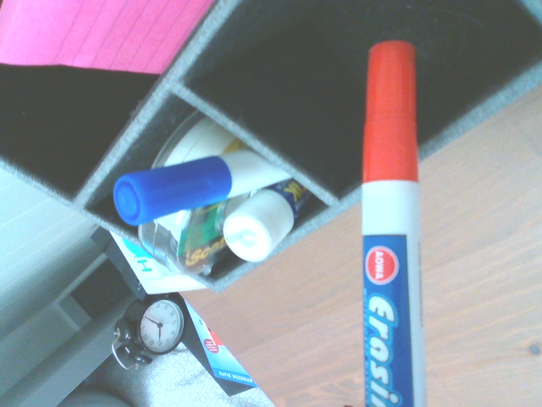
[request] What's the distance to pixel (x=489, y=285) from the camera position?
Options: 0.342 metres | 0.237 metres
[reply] 0.237 metres
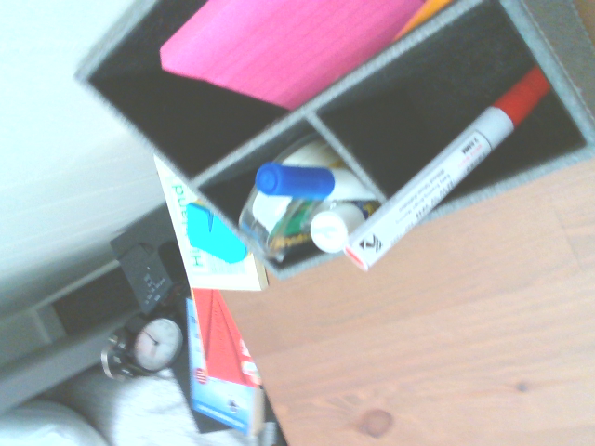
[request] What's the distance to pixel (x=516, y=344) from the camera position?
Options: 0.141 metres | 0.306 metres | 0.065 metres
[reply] 0.306 metres
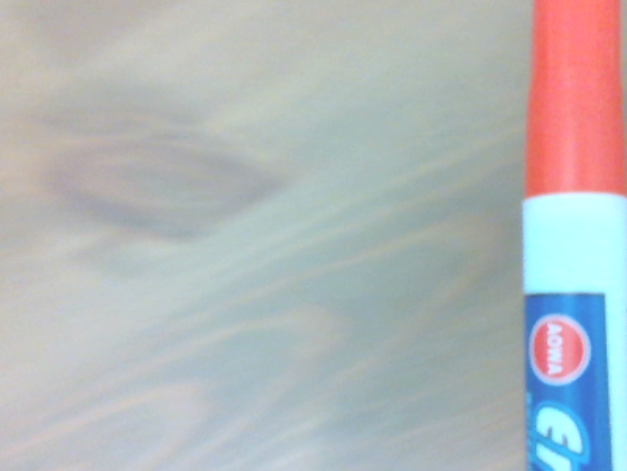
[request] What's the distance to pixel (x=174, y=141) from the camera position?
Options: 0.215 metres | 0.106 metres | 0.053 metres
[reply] 0.215 metres
